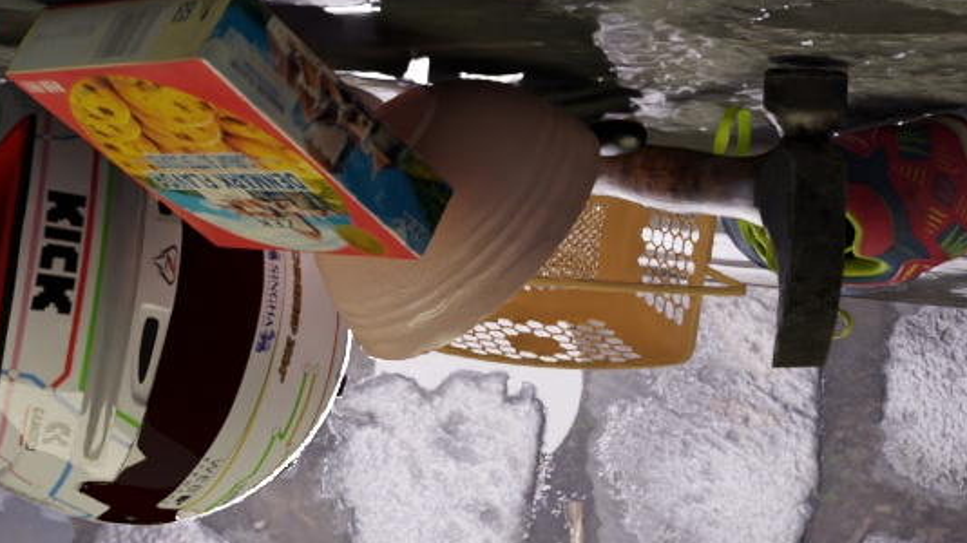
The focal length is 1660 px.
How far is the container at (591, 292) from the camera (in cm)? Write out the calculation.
Edges: (441, 350), (744, 288)
Actual size ≈ 19.2 cm
Size in the image = √((744 − 441)² + (350 − 288)²) = 309 px
Depth = focal length × actual size ÷ size in the image = 1660 × 19.2 ÷ 309 = 103.1 cm
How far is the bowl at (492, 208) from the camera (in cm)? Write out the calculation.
Edges: (514, 86), (397, 359)
Actual size ≈ 14.1 cm
Size in the image = √((514 − 397)² + (359 − 86)²) = 297 px
Depth = focal length × actual size ÷ size in the image = 1660 × 14.1 ÷ 297 = 78.8 cm
